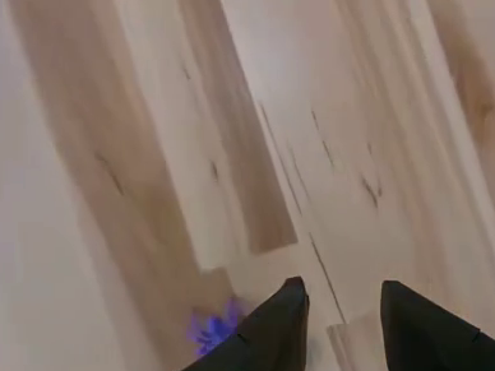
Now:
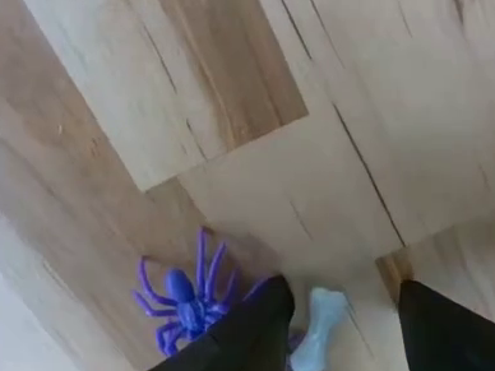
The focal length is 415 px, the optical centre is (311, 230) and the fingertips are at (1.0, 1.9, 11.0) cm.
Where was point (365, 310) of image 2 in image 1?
[319, 366]
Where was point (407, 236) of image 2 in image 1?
[346, 315]
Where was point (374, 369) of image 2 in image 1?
out of view
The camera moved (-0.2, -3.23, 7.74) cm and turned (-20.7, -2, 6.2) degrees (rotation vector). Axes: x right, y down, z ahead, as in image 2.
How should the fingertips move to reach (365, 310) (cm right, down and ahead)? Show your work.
In image 1: (319, 366)
Lens distortion: small
Corrected for the turn = (319, 366) rotated by (20.7, 2, -6.2) degrees = (339, 210)
Shift in y = 210 − 310 = -100 px
Pixels from centre = 210 − 230 = -20 px
Depth = (focal length × move down − pixels from centre × move ahead) / shift = (415 × (-3.23) − (-20) × 7.74) / (-100) = (-1340.45 − (-154.8)) / (-100) = -1185.65 / (-100) = 11.9 cm
Right of the camera = (x − centre x) × depth / focal length = (365 − 311) × 11.9 / 415 = 1.5 cm
Down from the camera = (y − centre y) × depth / focal length = (310 − 230) × 11.9 / 415 = 2.3 cm
From the fingertips = (right, down, depth) − fingertips = (1.5, 2.3, 11.9) − (1.0, 1.9, 11.0) = (0.5, 0.4, 0.9) cm
Between the fingers? maybe
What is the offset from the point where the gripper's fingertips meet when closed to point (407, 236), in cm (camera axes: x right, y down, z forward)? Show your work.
In image 1: (346, 315)
Lens distortion: small
Corrected for the turn = (346, 315) rotated by (20.7, 2, -6.2) degrees = (361, 159)
Shift in y = 159 − 236 = -77 px
Pixels from centre = 159 − 230 = -71 px
Depth = (focal length × move down − pixels from centre × move ahead) / shift = (415 × (-3.23) − (-71) × 7.74) / (-77) = (-1340.45 − (-549.54)) / (-77) = -790.91 / (-77) = 10.3 cm
Right of the camera = (x − centre x) × depth / focal length = (407 − 311) × 10.3 / 415 = 2.4 cm
Down from the camera = (y − centre y) × depth / focal length = (236 − 230) × 10.3 / 415 = 0.1 cm
From the fingertips = (right, down, depth) − fingertips = (2.4, 0.1, 10.3) − (1.0, 1.9, 11.0) = (1.4, -1.8, -0.7) cm
Between the fingers? no
